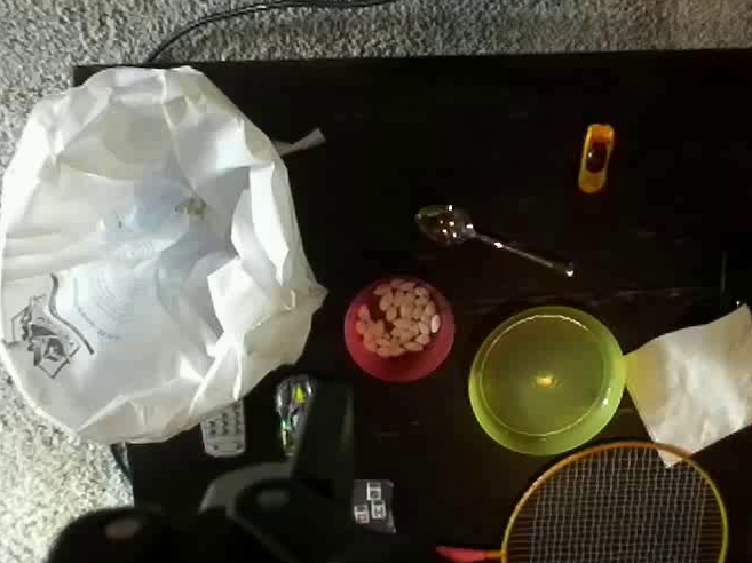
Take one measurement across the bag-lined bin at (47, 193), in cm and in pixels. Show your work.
True size ~ 32.6 cm
Opposite edges: (86, 81), (193, 425)
Apparent size = sqrt((193 - 86)**2 + (425 - 81)**2) = 360 px
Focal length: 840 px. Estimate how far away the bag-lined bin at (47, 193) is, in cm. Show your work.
Distance = focal length * true size / apparent size = 840 * 32.6 / 360 = 76.1 cm
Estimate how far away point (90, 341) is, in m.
0.85
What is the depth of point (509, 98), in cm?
89.6
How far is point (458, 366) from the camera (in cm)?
98.7
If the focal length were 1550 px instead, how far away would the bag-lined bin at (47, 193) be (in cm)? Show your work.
Distance = focal length * true size / apparent size = 1550 * 32.6 / 360 = 140.4 cm
